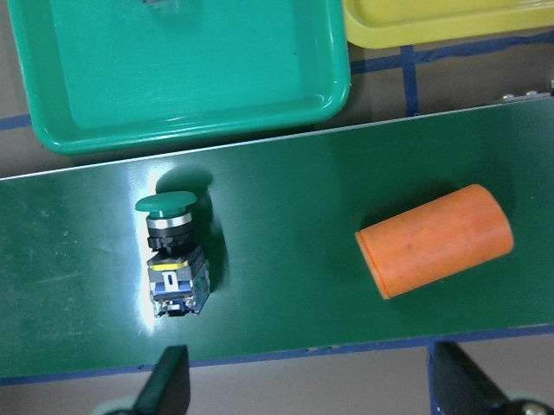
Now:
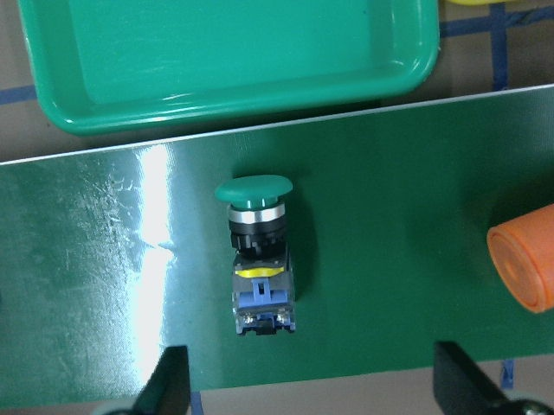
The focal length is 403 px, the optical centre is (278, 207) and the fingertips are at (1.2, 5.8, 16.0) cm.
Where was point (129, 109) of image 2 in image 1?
[105, 134]
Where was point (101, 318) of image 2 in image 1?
[58, 306]
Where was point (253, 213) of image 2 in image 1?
[165, 221]
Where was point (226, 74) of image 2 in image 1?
[184, 105]
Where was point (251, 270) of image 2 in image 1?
[160, 265]
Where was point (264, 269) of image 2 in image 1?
[170, 264]
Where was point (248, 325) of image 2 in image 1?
[163, 309]
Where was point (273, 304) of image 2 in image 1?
[180, 292]
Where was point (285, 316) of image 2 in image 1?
[191, 301]
